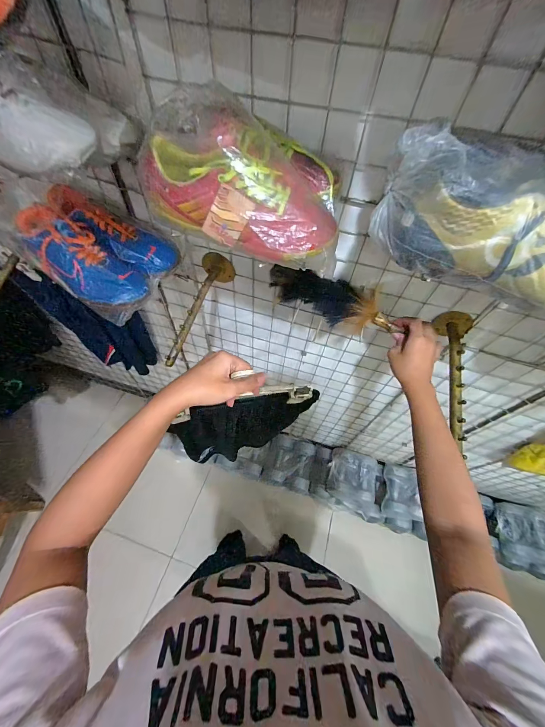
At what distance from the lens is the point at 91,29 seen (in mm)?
337

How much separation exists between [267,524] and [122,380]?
972 mm

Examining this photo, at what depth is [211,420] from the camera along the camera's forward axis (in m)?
0.803

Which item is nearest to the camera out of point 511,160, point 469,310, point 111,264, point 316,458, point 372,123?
point 511,160

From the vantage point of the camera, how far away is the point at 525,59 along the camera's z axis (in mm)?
273

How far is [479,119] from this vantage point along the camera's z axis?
31.4cm

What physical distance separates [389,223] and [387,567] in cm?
129.5

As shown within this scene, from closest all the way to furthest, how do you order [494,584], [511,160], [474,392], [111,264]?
[511,160] < [494,584] < [111,264] < [474,392]

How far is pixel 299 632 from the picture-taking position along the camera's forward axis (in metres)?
0.221

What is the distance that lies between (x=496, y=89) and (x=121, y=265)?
533 millimetres

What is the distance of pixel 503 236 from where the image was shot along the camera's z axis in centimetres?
24.8

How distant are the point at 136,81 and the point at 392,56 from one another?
0.323m

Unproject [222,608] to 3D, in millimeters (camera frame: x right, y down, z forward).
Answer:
(-42, 205, 233)

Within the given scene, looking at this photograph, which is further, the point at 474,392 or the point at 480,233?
the point at 474,392

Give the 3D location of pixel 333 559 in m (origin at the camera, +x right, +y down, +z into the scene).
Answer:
(0.256, 0.819, 1.162)

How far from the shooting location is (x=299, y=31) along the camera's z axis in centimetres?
30.0

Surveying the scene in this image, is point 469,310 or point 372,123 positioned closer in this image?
point 372,123

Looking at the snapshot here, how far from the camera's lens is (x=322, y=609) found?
237mm

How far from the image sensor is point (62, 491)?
0.294m

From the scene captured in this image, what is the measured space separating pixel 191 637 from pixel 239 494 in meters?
1.101

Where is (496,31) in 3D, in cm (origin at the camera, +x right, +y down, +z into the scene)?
(21.3, -31.5, 26.4)

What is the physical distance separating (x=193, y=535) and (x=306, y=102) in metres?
1.401

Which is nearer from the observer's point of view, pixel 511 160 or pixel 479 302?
pixel 511 160
